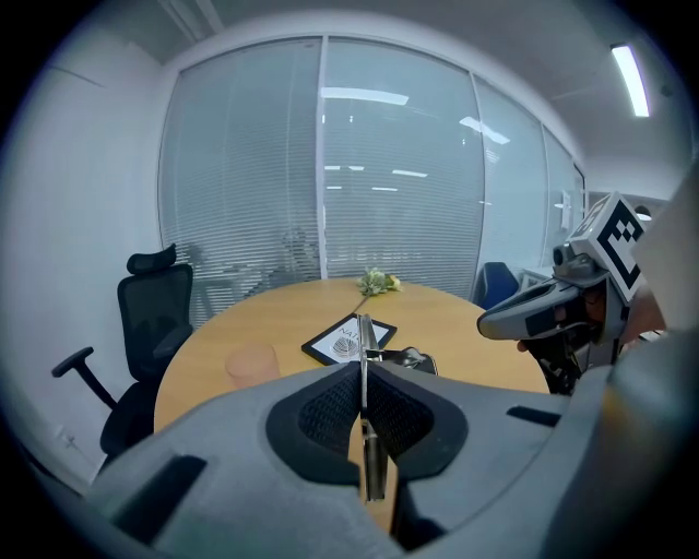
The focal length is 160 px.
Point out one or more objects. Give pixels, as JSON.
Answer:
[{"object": "blade", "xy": [364, 355]}]

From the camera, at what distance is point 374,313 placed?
0.53 m

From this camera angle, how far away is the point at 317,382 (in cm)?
7.7

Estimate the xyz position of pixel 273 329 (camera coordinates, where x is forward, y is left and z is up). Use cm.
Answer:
(43.7, 22.9, -14.2)

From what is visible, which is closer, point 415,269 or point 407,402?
point 407,402

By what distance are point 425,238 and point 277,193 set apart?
86.7 cm

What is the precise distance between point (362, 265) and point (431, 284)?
49.3 centimetres

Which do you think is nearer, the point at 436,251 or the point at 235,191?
the point at 235,191

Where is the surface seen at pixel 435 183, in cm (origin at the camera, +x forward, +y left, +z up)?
(83.2, -48.2, 56.8)

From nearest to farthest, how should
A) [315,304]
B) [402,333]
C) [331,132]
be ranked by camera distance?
[402,333] → [315,304] → [331,132]

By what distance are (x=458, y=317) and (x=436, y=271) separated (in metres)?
0.58

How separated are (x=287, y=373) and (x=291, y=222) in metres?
0.75

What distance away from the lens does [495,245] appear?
1.02 m

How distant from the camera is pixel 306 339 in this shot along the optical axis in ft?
1.32

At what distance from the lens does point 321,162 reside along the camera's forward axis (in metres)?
0.72

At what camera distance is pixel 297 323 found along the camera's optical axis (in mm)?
470

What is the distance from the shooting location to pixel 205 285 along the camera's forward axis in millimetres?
839

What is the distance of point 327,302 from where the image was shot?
0.61 m
